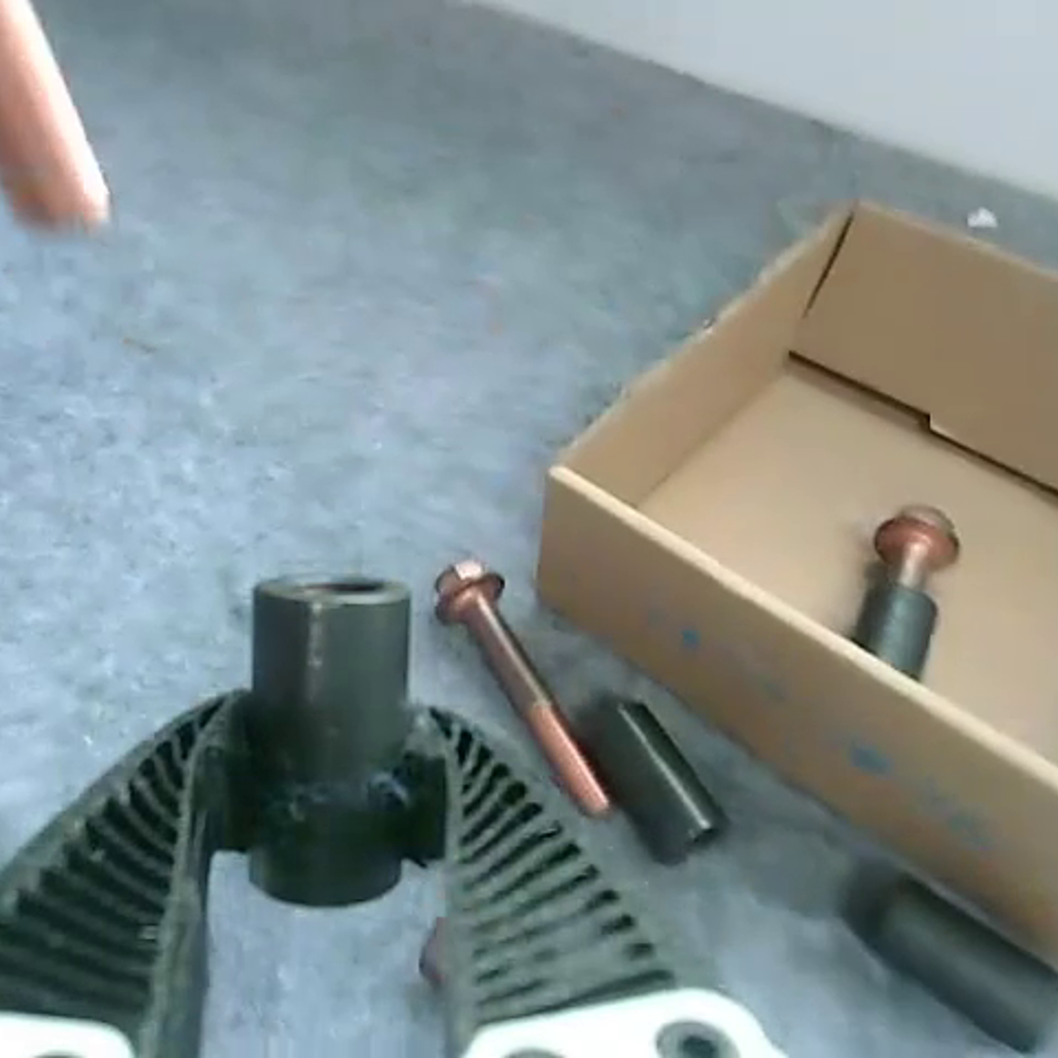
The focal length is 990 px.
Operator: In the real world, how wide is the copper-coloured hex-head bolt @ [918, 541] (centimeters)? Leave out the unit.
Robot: 2.1
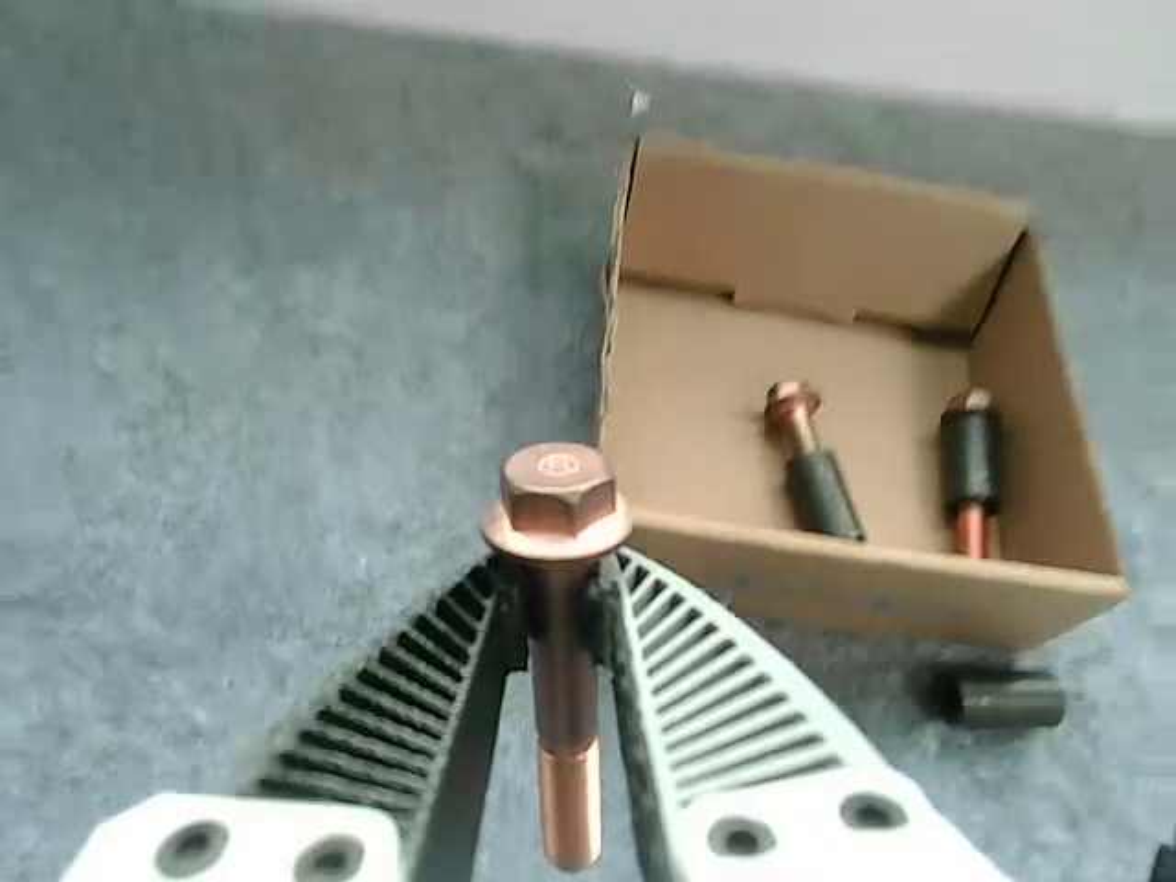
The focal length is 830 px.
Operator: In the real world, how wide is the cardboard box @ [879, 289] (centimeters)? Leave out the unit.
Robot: 16.1
